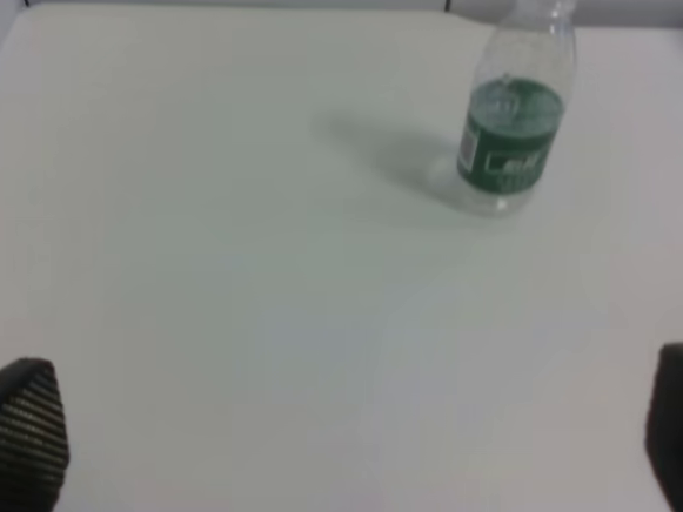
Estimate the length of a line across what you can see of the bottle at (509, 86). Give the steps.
Real span ≈ 5.6 cm
Opposite edges: (474, 75), (566, 105)
Span in pixels = √((566 − 474)² + (105 − 75)²) = 97 px
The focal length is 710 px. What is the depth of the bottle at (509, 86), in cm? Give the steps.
Distance from the camera = focal length × real span / span in pixels = 710 × 5.6 / 97 = 41.0 cm
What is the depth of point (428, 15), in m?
0.67
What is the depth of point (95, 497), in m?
0.35
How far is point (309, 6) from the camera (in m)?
0.68
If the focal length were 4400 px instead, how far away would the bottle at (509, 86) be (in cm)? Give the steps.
Distance from the camera = focal length × real span / span in pixels = 4400 × 5.6 / 97 = 254.0 cm
